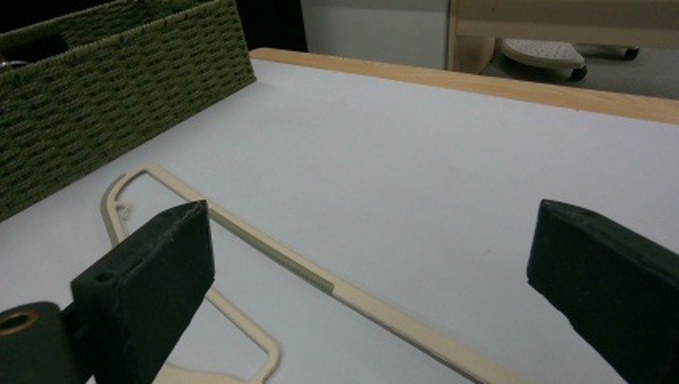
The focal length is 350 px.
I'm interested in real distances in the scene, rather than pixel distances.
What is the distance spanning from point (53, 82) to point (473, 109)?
434 millimetres

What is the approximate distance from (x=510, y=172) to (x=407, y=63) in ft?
4.564

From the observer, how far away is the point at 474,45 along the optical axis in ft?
5.281

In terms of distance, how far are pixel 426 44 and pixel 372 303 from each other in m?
1.466

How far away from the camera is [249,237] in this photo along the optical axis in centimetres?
27.9

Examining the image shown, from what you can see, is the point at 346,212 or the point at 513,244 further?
the point at 346,212

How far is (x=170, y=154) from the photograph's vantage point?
402 mm

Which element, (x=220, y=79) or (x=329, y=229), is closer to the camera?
(x=329, y=229)

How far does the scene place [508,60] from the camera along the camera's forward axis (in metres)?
1.840

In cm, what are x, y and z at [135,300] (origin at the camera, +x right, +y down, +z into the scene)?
(-3.6, 1.9, 6.1)

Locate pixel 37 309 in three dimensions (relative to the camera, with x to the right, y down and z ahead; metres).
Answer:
(-0.050, 0.020, 0.057)

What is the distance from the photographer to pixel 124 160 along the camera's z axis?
406mm

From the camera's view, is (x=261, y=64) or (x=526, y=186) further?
(x=261, y=64)

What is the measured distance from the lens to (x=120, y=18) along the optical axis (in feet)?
1.899

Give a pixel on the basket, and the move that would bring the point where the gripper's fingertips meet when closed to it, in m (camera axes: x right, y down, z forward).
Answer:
[103, 88], offset (-0.268, -0.120, 0.267)

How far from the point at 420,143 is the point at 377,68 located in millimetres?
259

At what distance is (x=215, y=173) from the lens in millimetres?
359

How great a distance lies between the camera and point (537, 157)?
0.306 metres
